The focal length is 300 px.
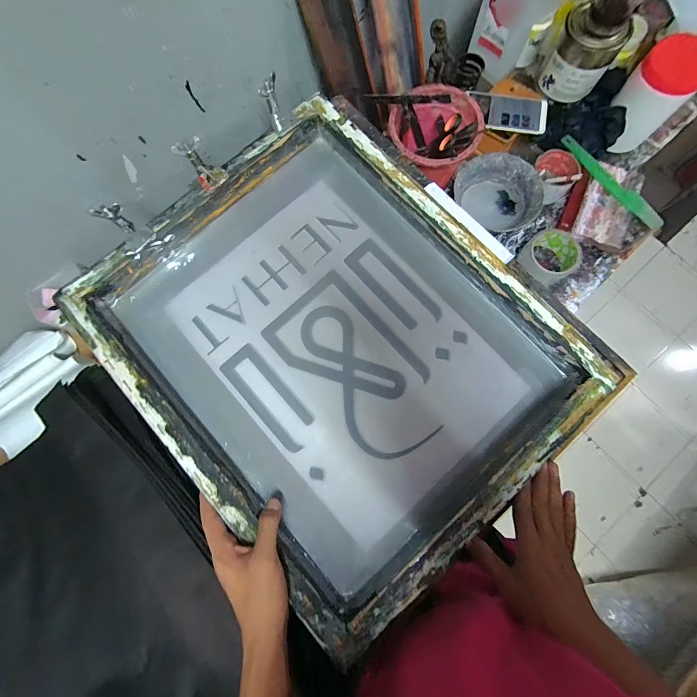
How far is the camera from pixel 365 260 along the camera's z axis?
0.430 meters

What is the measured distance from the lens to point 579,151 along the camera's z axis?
58.0 centimetres

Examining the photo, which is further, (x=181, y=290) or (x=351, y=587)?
(x=181, y=290)

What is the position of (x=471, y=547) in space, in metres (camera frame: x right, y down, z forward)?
(0.145, 0.233, 0.354)

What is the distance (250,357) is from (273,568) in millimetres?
241

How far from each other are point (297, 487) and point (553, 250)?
61.8 centimetres

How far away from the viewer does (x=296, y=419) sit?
1.295 feet

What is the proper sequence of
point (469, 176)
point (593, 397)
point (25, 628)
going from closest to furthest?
point (593, 397), point (25, 628), point (469, 176)

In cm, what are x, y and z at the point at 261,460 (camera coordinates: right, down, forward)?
(-11.1, 14.2, 38.4)

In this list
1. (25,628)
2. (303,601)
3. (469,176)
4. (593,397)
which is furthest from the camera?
(469,176)

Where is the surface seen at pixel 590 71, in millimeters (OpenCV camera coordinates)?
(431, -493, 536)

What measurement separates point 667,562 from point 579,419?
53.47 inches

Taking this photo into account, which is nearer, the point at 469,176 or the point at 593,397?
the point at 593,397

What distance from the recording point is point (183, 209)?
1.332ft

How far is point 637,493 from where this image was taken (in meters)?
1.174

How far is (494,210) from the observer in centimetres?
57.8

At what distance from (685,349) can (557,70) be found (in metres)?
1.508

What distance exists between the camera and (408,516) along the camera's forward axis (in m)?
0.370

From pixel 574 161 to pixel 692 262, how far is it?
136.2cm

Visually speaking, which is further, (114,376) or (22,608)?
(22,608)

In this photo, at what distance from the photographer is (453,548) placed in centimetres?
33.0

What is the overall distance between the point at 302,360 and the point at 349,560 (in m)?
0.251

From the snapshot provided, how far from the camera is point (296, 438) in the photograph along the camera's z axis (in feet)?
1.282
